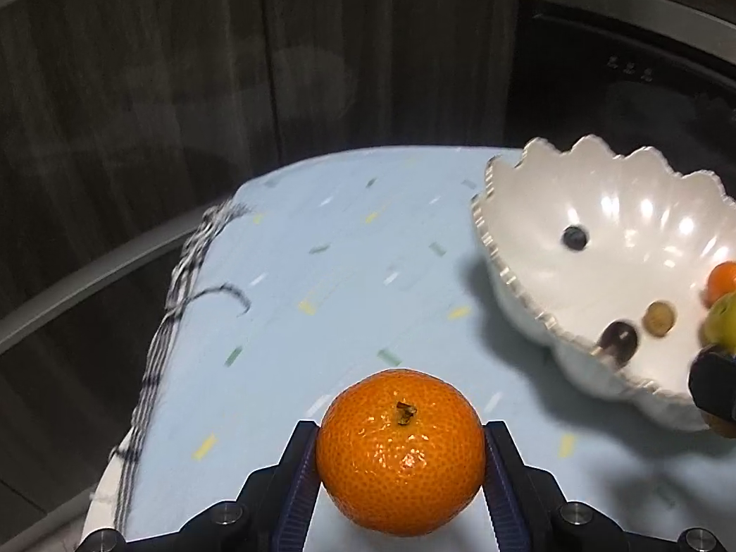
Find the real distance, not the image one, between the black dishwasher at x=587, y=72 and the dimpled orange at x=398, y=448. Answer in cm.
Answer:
63.7 centimetres or so.
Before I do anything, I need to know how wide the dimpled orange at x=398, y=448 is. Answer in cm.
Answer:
About 4.3 centimetres.
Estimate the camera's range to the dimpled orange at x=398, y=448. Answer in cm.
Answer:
It's about 9.7 centimetres away.
